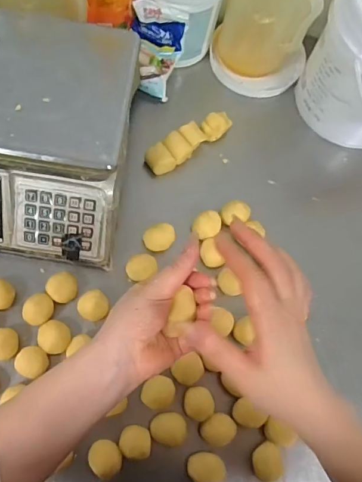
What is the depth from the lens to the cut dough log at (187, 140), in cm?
66.5
